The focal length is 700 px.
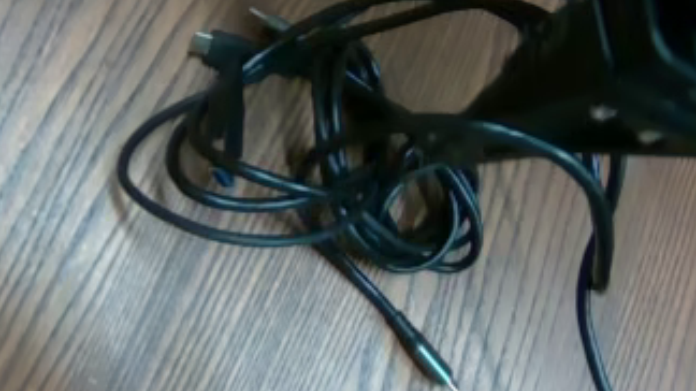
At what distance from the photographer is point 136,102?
0.258m

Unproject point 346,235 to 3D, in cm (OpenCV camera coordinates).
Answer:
(-0.1, 1.6, 27.6)

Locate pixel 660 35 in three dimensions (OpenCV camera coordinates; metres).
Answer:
(0.062, -0.032, 0.156)

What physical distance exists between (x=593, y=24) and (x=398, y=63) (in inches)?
6.04

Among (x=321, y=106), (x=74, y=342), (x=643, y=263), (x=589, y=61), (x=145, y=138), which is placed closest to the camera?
(x=589, y=61)

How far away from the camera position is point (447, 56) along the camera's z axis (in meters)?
0.324

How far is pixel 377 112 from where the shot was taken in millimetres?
289

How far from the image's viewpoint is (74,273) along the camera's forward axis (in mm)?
241

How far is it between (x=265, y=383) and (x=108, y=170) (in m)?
0.102

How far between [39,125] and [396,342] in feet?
0.547

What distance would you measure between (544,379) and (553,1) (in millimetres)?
176

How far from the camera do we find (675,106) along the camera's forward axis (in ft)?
0.558

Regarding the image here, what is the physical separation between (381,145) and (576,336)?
0.140m

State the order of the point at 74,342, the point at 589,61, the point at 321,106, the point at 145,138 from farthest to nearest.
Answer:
the point at 321,106
the point at 145,138
the point at 74,342
the point at 589,61

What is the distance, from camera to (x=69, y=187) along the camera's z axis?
244 millimetres

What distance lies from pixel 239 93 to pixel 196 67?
21 millimetres

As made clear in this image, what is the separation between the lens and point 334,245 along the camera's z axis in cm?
28.5

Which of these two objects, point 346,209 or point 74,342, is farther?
point 346,209

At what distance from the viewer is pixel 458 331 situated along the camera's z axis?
0.311m

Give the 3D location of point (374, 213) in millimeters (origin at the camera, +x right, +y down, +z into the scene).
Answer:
(9, 7, 275)

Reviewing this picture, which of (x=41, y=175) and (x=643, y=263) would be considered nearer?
(x=41, y=175)

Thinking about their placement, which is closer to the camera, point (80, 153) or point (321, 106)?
point (80, 153)

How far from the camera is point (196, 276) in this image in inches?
10.28
